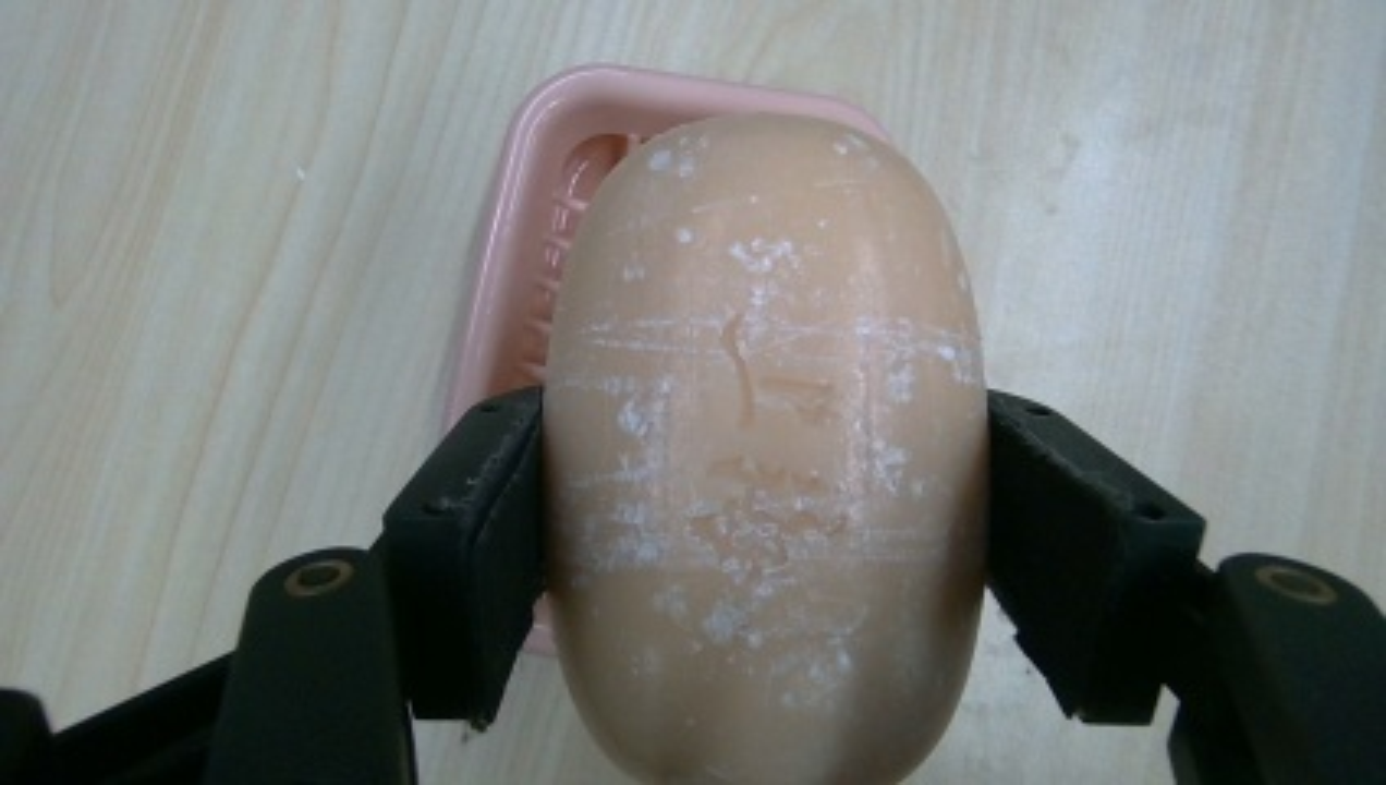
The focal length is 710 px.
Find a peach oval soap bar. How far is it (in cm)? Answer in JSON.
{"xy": [766, 394], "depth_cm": 7.4}
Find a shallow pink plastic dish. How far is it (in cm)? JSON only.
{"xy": [599, 106], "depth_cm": 15.4}
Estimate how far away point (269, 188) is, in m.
0.185
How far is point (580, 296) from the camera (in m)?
0.084
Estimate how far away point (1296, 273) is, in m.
0.171
